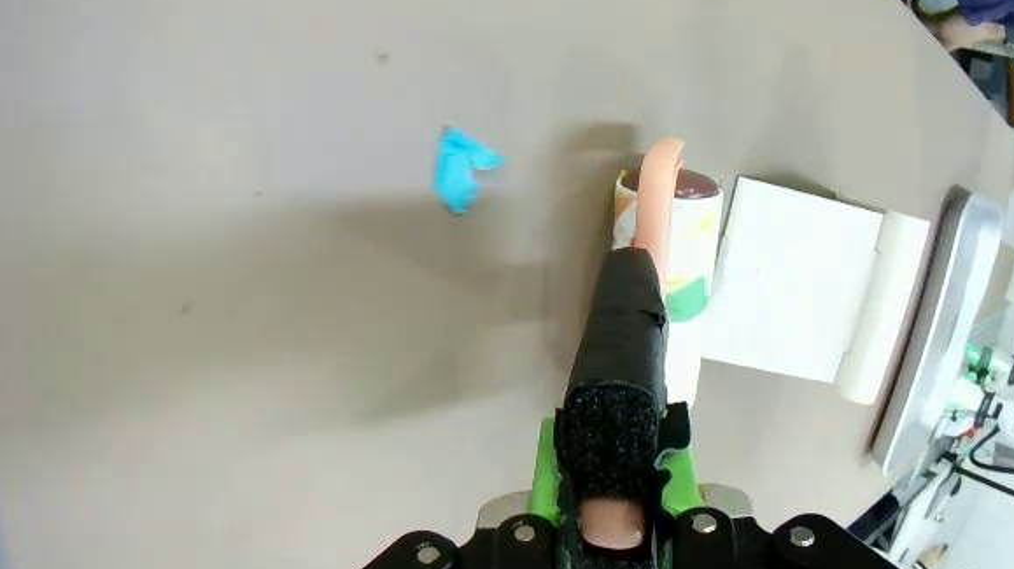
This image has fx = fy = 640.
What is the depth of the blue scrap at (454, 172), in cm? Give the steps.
Actual size ~ 2.3 cm
Edges: (438, 194), (477, 142)
Apparent size = sqrt((477 - 438)**2 + (194 - 142)**2) = 65 px
Depth = focal length * actual size / apparent size = 640 * 2.3 / 65 = 22.6 cm
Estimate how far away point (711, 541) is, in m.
0.093
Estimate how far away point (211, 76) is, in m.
0.155
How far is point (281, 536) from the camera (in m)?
0.210
